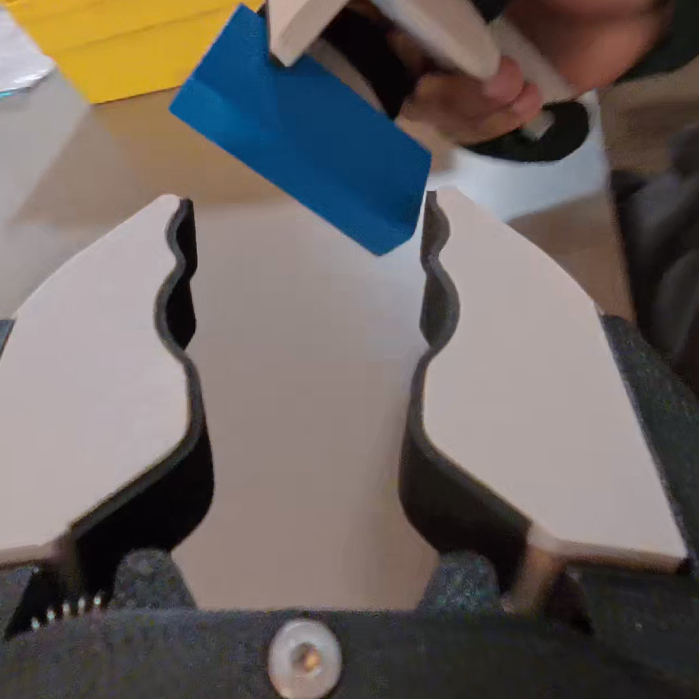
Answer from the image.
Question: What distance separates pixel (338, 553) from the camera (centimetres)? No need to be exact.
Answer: 21 cm

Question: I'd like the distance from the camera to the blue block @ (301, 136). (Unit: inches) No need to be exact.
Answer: 5 in

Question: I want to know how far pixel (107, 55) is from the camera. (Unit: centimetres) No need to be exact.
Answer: 40 cm

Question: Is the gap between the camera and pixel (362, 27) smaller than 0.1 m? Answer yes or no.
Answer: No

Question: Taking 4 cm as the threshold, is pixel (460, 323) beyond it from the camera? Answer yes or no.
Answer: Yes

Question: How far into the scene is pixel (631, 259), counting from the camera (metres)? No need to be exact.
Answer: 0.30 m

